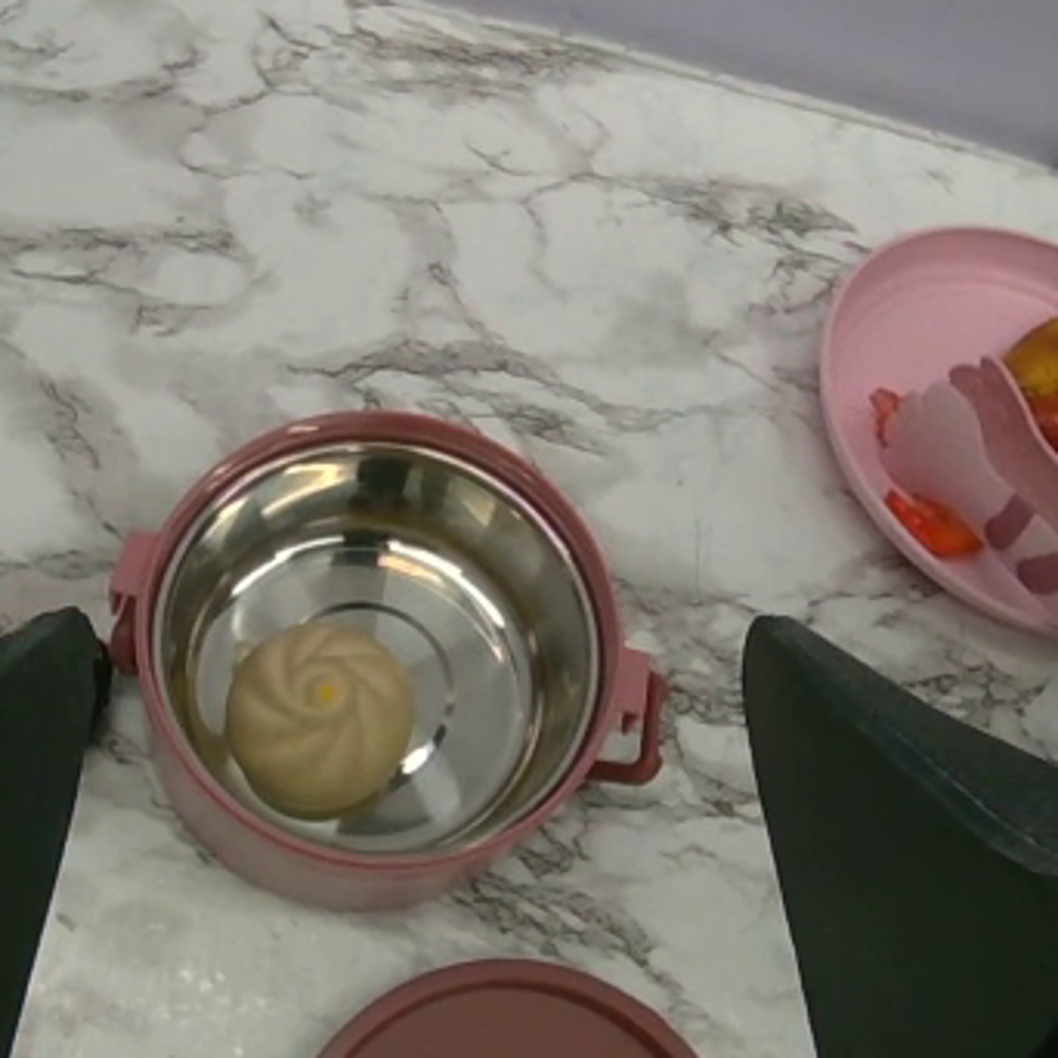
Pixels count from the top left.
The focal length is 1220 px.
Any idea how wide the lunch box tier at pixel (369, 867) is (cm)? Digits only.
14.7
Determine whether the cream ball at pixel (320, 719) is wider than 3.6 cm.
yes
